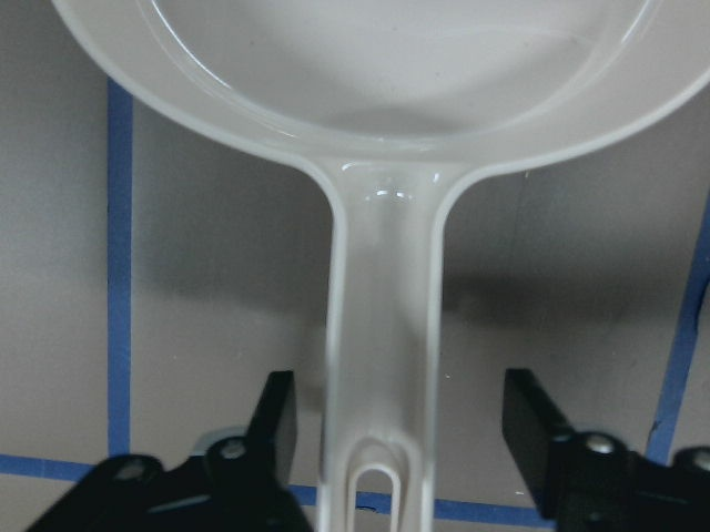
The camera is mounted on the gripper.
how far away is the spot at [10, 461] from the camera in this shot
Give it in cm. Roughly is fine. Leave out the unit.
23
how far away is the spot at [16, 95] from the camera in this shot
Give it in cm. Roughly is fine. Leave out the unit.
20
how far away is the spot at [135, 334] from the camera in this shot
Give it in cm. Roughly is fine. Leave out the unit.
22
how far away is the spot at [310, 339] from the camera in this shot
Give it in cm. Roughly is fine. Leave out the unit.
22
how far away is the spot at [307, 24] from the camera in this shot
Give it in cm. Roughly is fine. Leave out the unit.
19
